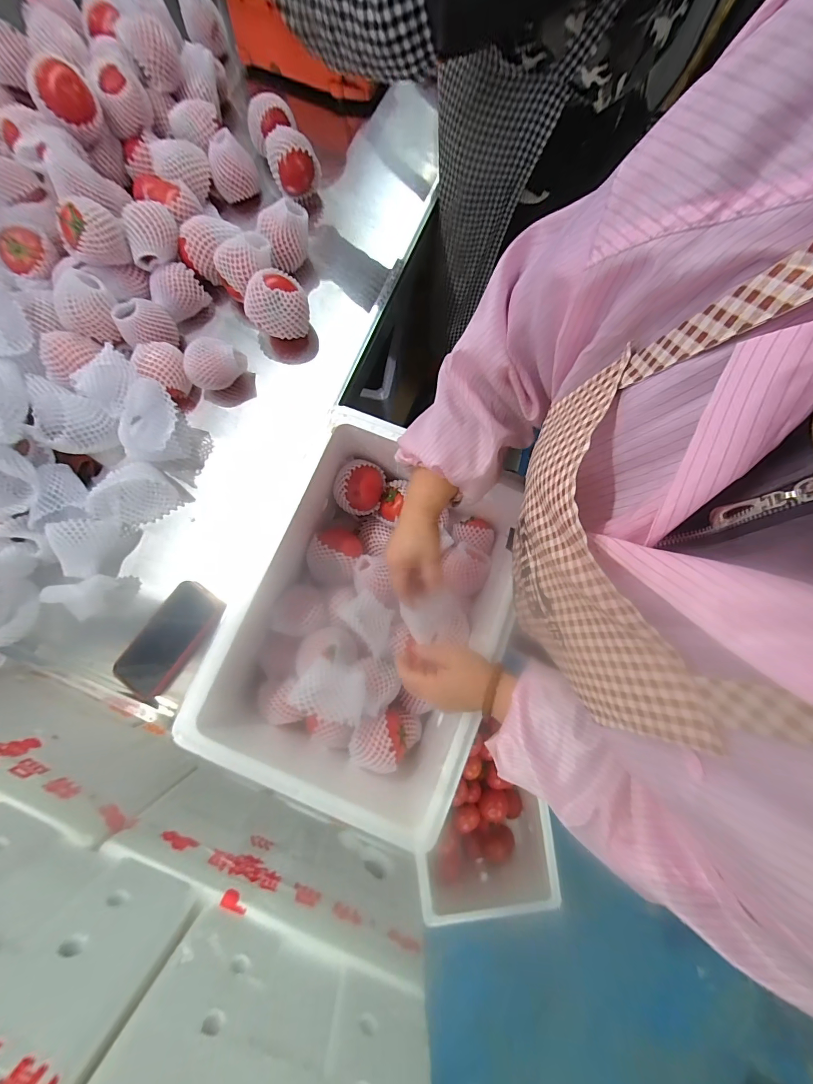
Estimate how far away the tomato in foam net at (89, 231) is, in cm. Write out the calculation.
Endpoints: (59, 231), (125, 231)
Actual span ≈ 10.0 cm
Span in the image = 125 - 59 = 66 px
Focal length ≈ 370 px
Distance from the camera = focal length × actual span / span in the image = 370 × 10.0 / 66 = 56.1 cm
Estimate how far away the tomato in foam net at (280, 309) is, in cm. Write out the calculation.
Endpoints: (276, 269), (276, 339)
Actual span ≈ 11.3 cm
Span in the image = 339 - 269 = 70 px
Distance from the camera = focal length × actual span / span in the image = 370 × 11.3 / 70 = 59.7 cm
